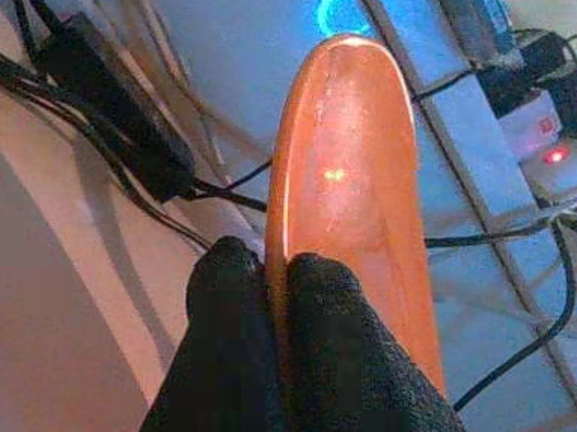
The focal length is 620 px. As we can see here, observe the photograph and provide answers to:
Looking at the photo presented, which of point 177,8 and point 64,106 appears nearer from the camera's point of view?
point 64,106

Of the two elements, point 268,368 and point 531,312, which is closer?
point 268,368

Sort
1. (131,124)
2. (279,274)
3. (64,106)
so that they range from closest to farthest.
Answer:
(279,274), (64,106), (131,124)

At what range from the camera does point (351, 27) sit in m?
0.429

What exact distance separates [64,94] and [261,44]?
16.7cm

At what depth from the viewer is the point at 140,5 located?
40.3 centimetres

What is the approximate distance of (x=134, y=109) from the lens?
368 mm

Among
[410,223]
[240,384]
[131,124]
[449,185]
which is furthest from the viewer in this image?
[449,185]

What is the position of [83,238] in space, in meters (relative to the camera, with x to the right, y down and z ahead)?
(-0.090, 0.010, 0.258)

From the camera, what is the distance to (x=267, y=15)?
424mm

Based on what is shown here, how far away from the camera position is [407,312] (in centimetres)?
21.4

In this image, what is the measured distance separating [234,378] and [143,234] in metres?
0.285

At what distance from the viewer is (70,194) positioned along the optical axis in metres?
0.270

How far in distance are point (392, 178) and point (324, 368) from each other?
12.9 cm

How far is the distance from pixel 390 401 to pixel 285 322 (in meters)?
0.023

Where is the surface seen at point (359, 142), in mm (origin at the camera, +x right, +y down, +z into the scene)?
(19, -20, 175)

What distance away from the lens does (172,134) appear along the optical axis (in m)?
0.412

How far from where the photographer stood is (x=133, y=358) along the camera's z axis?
9.54 inches

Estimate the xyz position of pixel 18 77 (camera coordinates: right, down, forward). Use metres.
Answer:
(-0.125, -0.064, 0.271)

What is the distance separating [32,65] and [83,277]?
0.493 ft

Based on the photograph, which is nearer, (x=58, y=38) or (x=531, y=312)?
(x=58, y=38)

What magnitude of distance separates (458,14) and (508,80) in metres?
0.120

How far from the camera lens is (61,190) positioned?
0.264 m
